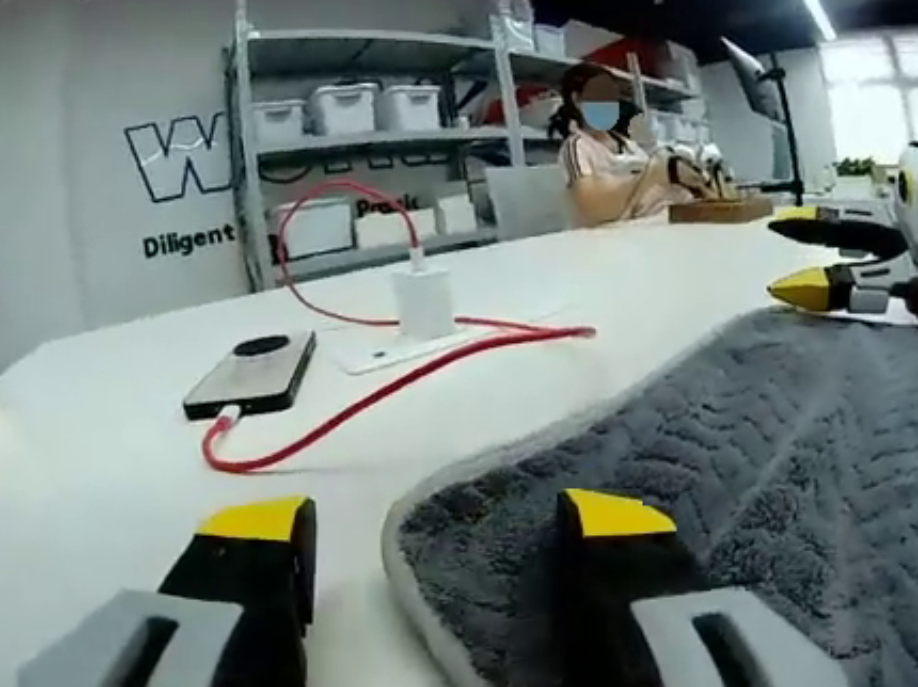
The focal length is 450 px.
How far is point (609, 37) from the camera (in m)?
3.87
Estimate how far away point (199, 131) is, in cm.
215.5
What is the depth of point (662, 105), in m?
3.96
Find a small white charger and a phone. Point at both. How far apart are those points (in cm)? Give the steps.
Small white charger: pixel (423, 289), depth ≈ 36.7 cm
Phone: pixel (257, 376), depth ≈ 30.0 cm
Gap in the image plane ≈ 13.3 cm
Depth gap = 36.7 - 30.0 = 6.7 cm
Total distance = √(gap in the image plane² + depth gap²) = √(13.3² + 6.7²) = 14.9 cm
